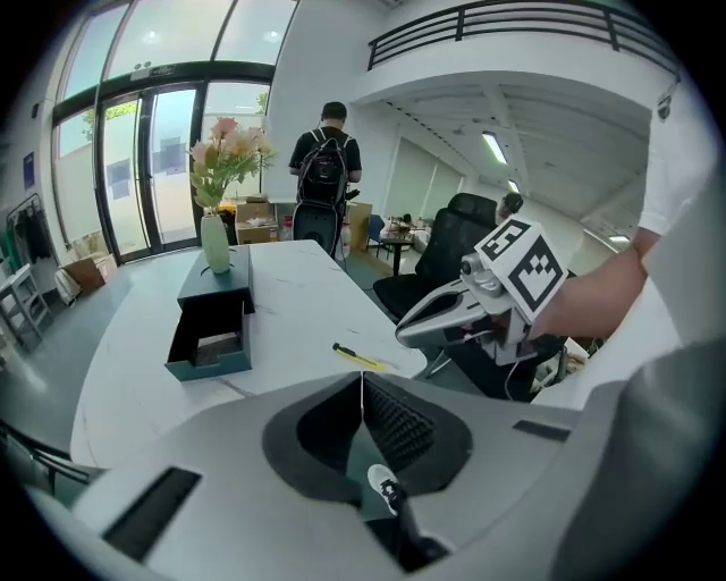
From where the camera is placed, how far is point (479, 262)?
0.556ft

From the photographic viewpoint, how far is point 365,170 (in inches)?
110.18

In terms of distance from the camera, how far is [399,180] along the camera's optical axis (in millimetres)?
3406

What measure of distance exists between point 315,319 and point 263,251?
1.360ft

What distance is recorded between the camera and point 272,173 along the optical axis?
2028 millimetres

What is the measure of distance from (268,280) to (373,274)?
234.5 cm

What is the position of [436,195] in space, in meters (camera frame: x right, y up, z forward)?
(2.070, 2.666, 4.291)

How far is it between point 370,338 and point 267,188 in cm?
276.6

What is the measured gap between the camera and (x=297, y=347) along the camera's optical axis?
0.972 feet

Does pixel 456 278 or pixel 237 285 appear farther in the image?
pixel 456 278

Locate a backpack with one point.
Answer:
[328,170]

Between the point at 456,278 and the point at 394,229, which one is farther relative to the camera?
the point at 394,229

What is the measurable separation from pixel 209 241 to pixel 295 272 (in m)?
0.260

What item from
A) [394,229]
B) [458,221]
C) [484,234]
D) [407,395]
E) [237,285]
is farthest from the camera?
[394,229]

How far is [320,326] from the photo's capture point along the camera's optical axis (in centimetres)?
35.1

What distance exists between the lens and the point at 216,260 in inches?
11.93

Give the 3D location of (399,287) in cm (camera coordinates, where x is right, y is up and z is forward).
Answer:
(25.6, 1.3, 117.8)

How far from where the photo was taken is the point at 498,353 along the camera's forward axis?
0.159m
